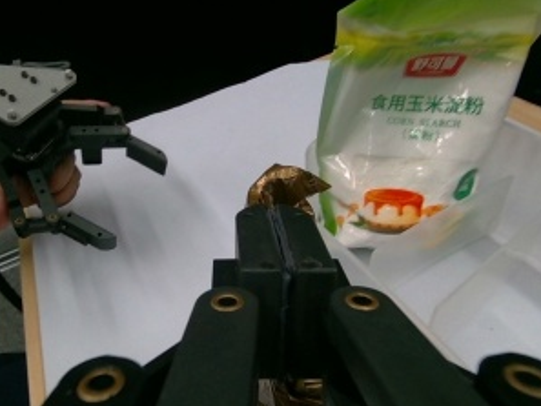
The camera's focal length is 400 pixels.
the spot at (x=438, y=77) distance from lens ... 27 centimetres
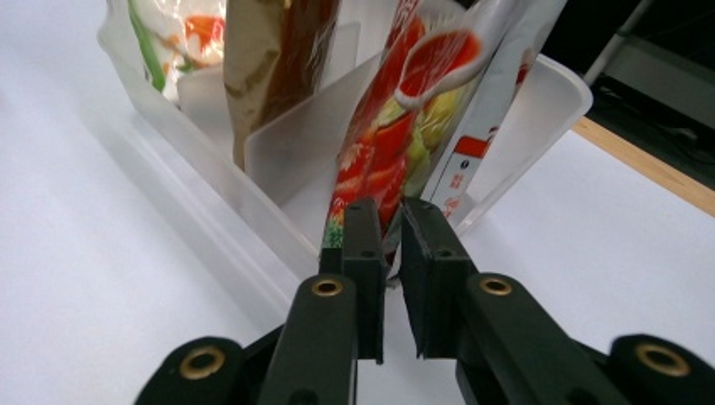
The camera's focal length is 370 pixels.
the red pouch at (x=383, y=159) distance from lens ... 12 centimetres
